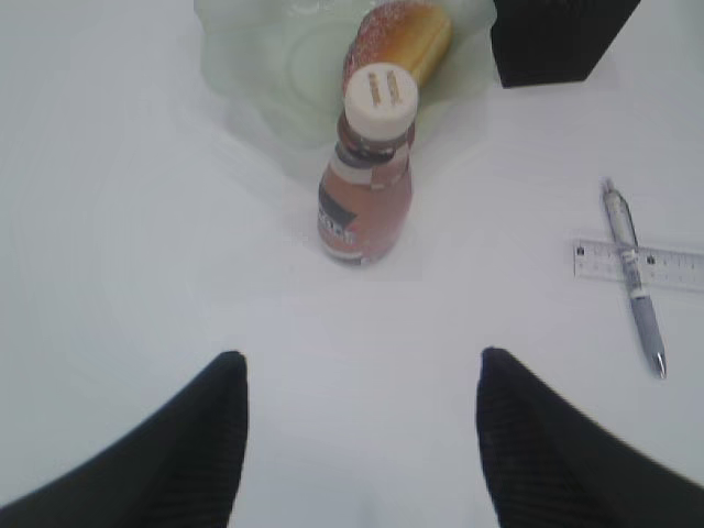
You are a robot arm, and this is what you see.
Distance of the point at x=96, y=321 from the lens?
Roughly 35.5 cm
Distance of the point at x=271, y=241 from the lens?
Roughly 38.1 cm
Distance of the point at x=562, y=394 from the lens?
Roughly 35.4 cm
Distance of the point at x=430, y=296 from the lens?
Roughly 37.2 cm
